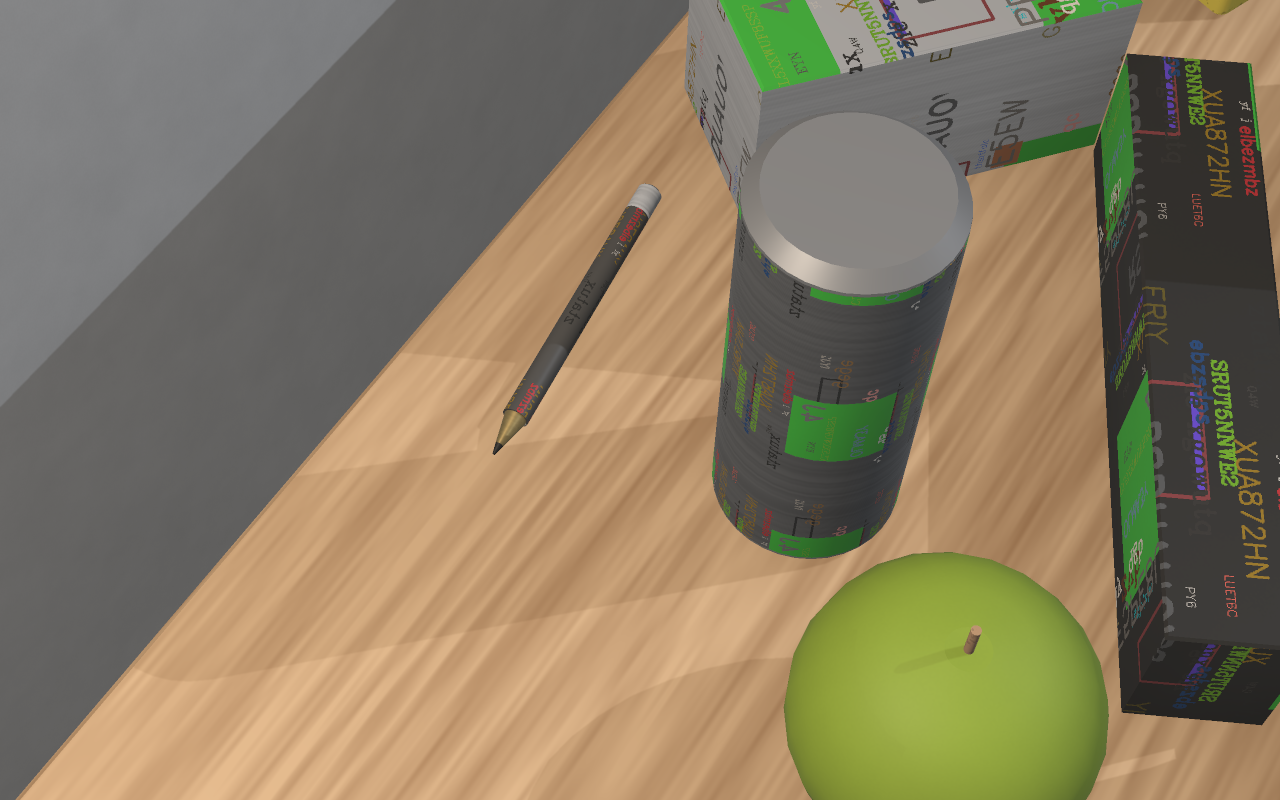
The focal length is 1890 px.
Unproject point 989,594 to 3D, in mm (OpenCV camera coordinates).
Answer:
(82, 46, 443)

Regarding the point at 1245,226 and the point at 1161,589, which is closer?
the point at 1161,589

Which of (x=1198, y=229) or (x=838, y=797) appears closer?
(x=838, y=797)

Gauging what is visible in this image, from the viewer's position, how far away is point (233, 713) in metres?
0.50

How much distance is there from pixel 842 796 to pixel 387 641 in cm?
13.8

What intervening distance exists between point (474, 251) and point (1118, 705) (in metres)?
0.84

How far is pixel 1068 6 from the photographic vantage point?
550mm

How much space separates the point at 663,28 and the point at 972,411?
0.89 m

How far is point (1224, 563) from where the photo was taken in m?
0.47

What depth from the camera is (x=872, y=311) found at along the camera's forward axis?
0.42 meters

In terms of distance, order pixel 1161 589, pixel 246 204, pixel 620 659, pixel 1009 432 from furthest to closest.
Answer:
pixel 246 204, pixel 1009 432, pixel 620 659, pixel 1161 589

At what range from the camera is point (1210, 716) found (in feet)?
1.64

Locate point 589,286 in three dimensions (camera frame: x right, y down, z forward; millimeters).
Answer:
(-15, -34, 565)

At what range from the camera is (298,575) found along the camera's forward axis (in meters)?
0.52

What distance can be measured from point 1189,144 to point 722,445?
6.59 inches

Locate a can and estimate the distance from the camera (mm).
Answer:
[833, 326], 426 mm

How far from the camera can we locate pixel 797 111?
0.54 metres

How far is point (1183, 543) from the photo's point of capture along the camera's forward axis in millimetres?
477
